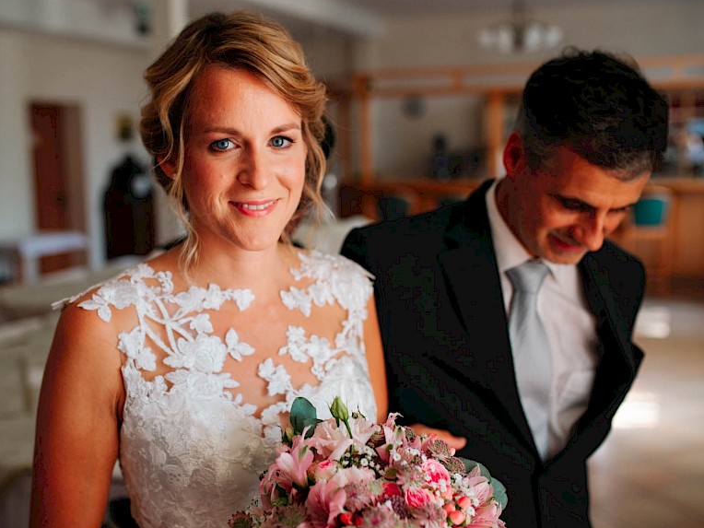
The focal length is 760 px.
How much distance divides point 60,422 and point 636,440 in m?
4.26

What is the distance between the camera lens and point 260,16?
142 centimetres

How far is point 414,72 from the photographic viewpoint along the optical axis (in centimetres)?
1120

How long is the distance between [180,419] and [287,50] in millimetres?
699

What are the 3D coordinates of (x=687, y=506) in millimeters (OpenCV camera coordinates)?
(1707, 1233, 3936)

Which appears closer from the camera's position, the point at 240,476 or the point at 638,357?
the point at 240,476

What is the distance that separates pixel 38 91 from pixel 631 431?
8.25 meters

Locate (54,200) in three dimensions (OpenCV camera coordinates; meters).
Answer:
(-4.25, -0.91, 10.77)

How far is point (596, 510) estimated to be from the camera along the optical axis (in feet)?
12.7

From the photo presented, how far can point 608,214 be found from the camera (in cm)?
158

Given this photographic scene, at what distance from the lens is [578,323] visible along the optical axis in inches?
72.8

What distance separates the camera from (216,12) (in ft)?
4.56

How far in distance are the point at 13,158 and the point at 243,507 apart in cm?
908

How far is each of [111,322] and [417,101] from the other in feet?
40.5

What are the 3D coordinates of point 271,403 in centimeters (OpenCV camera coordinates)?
(-15, 27, 146)

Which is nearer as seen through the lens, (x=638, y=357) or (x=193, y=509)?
(x=193, y=509)

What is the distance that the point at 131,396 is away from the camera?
4.43 feet

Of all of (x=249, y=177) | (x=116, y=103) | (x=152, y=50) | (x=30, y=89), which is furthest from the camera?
(x=116, y=103)

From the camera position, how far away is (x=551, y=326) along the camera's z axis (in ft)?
6.06

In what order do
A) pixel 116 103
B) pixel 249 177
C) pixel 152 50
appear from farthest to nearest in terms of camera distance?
pixel 116 103, pixel 152 50, pixel 249 177

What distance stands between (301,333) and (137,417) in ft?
1.21

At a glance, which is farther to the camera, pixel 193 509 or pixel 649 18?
pixel 649 18

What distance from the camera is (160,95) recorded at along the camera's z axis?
1.37m
